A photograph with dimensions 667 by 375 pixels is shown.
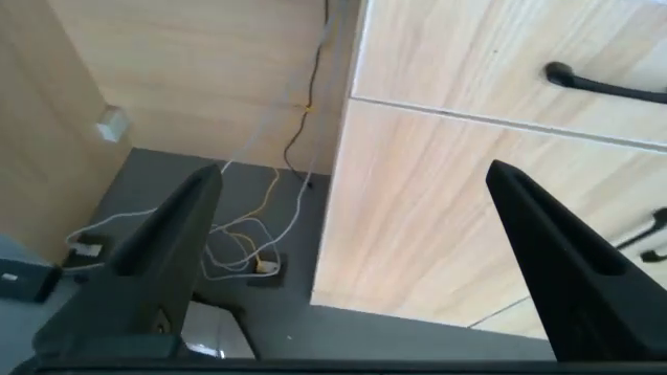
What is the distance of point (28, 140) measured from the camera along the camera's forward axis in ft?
2.818

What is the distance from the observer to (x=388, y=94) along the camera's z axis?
33.6cm

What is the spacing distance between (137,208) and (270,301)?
554 mm

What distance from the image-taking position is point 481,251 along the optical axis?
607 mm

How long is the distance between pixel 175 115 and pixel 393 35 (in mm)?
1019

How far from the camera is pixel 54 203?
97.3 cm

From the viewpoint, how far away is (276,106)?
1046 millimetres

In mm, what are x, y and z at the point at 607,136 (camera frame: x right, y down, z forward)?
(283, -52, 359)

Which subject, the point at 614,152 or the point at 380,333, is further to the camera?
the point at 380,333

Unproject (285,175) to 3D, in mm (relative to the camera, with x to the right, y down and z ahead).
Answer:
(-176, -43, 1278)

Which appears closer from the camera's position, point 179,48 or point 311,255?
point 179,48

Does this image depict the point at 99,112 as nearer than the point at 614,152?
No

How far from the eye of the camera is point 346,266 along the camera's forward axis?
73.6 centimetres

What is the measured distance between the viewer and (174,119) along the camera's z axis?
1147 mm

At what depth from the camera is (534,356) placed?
1.046 metres

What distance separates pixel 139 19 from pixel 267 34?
1.057 ft

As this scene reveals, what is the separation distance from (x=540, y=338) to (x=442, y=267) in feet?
2.144

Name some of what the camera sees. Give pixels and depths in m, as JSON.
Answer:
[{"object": "drawer fronts", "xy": [469, 219], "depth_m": 0.517}]
